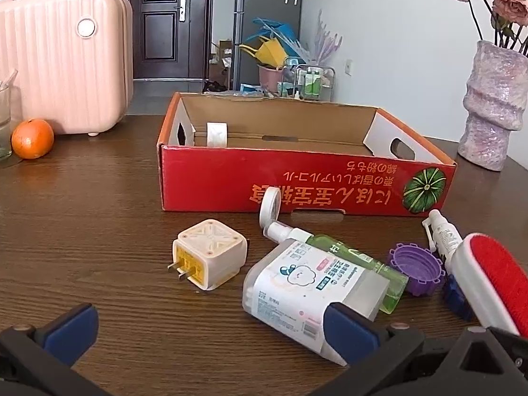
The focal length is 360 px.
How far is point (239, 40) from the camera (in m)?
2.739
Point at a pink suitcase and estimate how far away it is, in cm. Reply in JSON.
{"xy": [44, 59], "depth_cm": 45.2}
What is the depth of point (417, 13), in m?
1.008
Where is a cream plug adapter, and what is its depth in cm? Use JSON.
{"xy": [208, 252], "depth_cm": 25.4}
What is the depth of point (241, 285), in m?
0.273
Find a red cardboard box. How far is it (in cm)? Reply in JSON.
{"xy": [304, 181], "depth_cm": 33.9}
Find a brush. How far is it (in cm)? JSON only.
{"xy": [507, 282], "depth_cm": 16.3}
